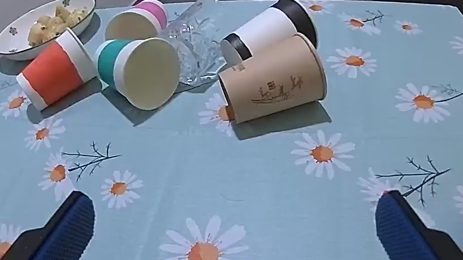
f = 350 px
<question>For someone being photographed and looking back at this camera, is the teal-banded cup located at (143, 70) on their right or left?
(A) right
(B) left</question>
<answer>A</answer>
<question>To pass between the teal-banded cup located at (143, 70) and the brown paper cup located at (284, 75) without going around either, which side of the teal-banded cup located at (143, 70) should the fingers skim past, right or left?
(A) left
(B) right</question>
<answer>B</answer>
